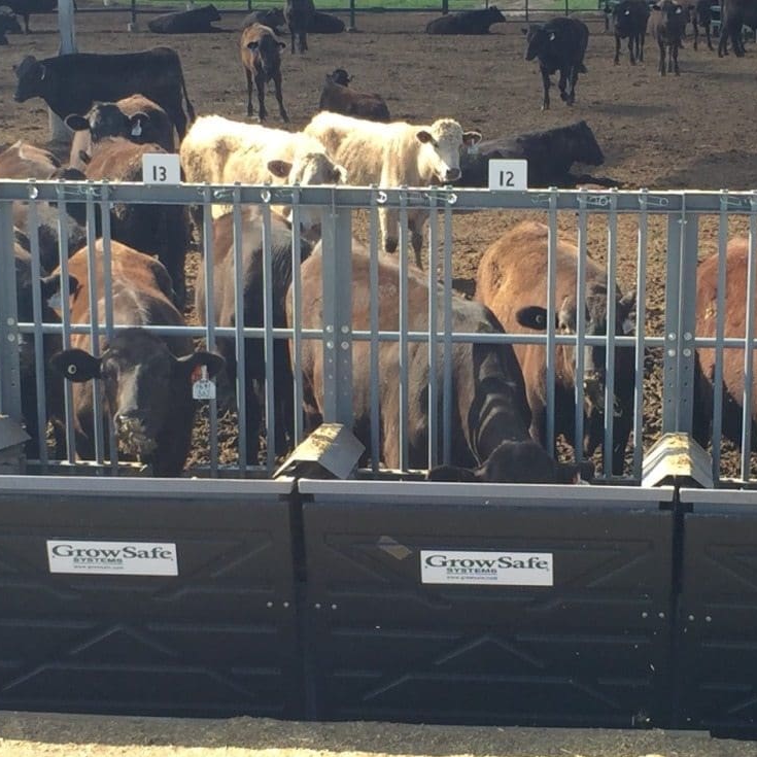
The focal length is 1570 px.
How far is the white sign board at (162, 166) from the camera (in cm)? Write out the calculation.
Endpoints: (142, 168), (181, 168)
Real size ≈ 15.1 cm
Apparent size = 181 - 142 = 39 px
Distance = focal length * real size / apparent size = 1570 * 15.1 / 39 = 607.9 cm
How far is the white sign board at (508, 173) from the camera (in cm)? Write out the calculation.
Endpoints: (488, 174), (527, 174)
Real size ≈ 14.6 cm
Apparent size = 527 - 488 = 39 px
Distance = focal length * real size / apparent size = 1570 * 14.6 / 39 = 587.7 cm
